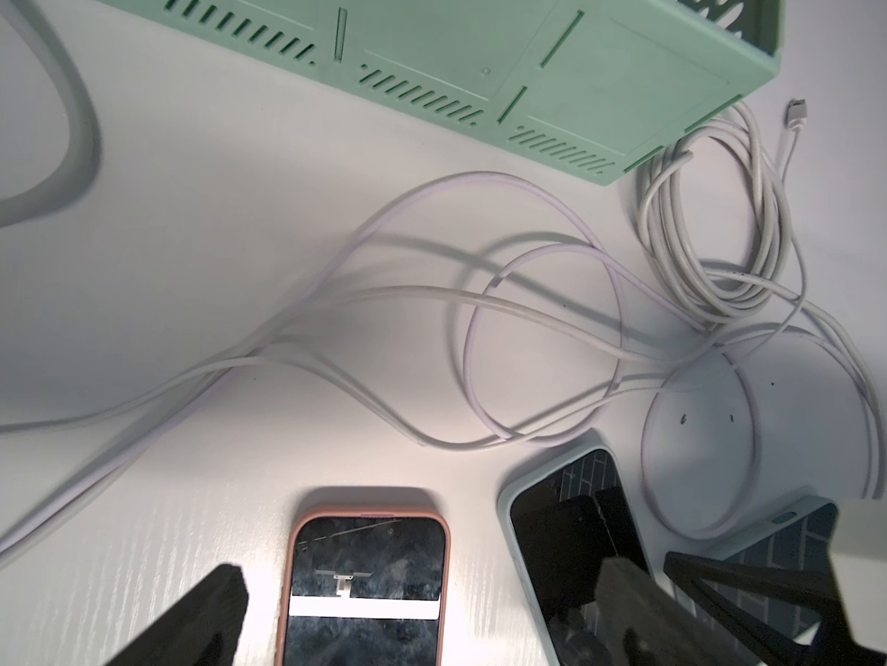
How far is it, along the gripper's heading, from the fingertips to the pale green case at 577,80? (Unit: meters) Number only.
0.125
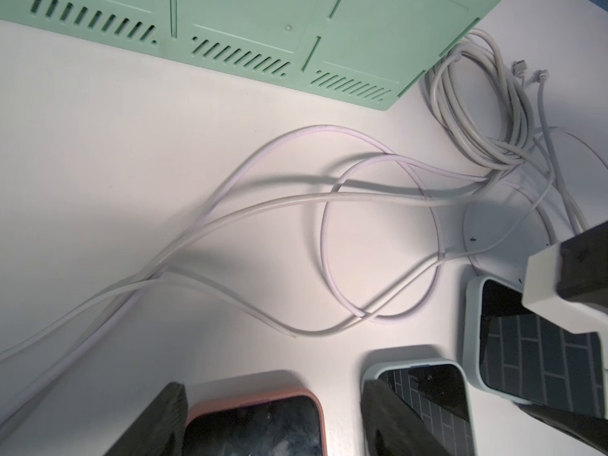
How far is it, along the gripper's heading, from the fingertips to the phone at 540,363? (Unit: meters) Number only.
0.055
